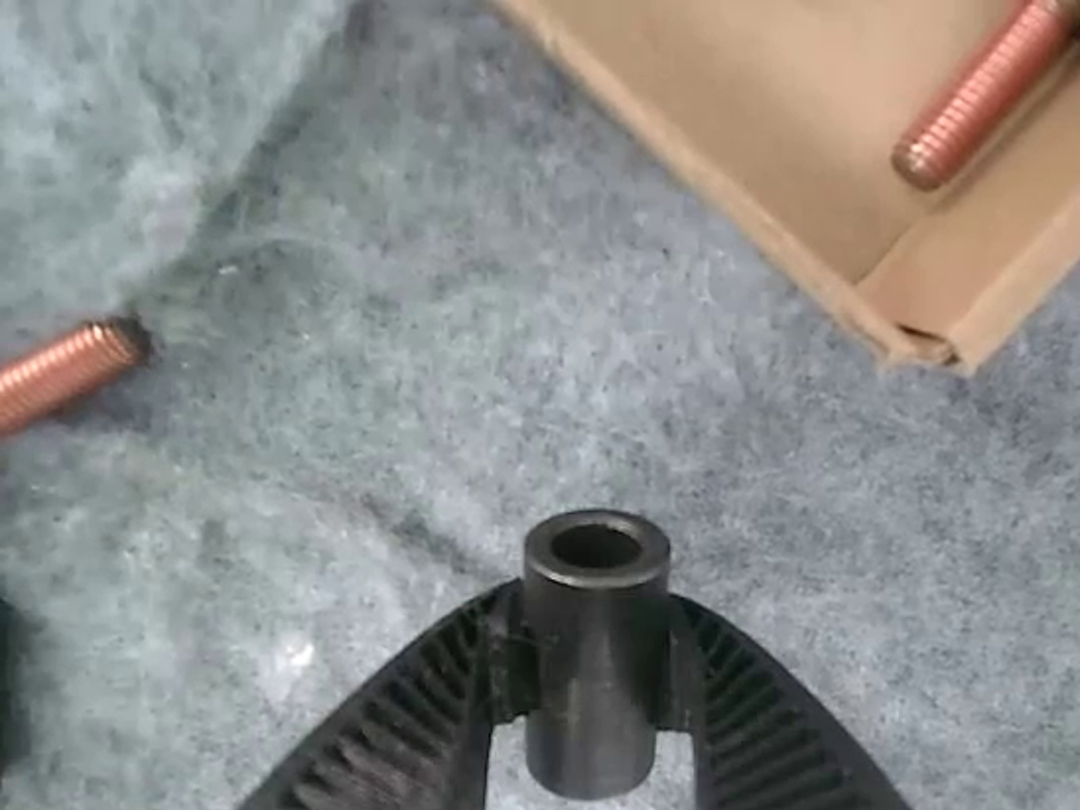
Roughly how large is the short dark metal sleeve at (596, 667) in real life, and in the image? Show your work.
True span: about 3.9 cm
Edges: (596, 511), (596, 797)
Span in pixels = 797 - 511 = 286 px
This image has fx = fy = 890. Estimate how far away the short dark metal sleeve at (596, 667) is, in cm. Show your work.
Distance = focal length * true span / span in pixels = 890 * 3.9 / 286 = 12.1 cm
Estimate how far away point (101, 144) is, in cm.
13.7
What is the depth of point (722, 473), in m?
0.148
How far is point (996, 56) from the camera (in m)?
0.127
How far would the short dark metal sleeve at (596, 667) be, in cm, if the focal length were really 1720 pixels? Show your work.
Distance = focal length * true span / span in pixels = 1720 * 3.9 / 286 = 23.5 cm
